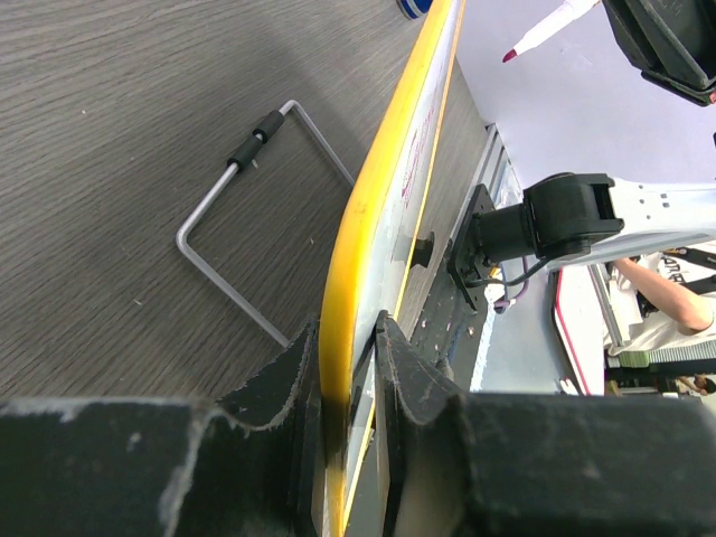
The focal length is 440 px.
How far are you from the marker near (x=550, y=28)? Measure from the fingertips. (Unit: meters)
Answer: 0.170 m
